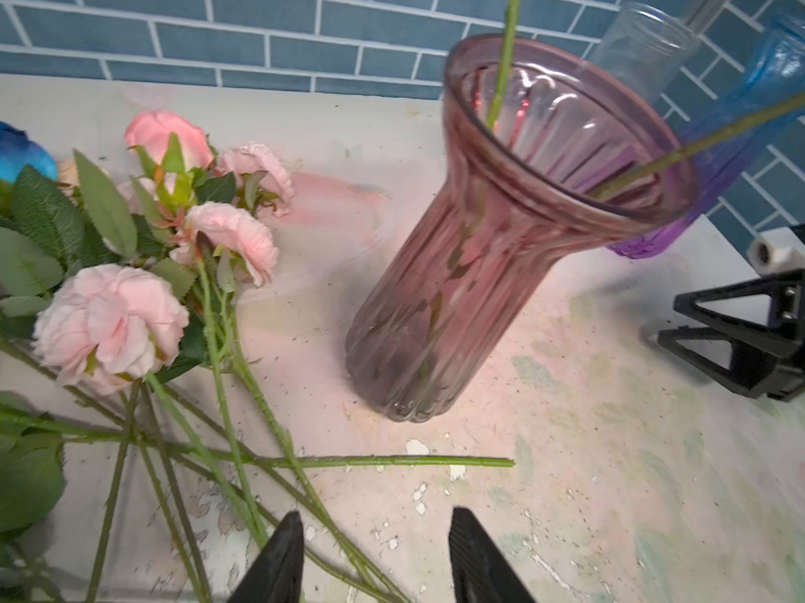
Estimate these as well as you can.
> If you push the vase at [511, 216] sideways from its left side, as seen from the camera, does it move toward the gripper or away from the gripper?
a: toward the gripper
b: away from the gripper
b
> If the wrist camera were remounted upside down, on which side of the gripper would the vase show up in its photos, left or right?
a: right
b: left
b
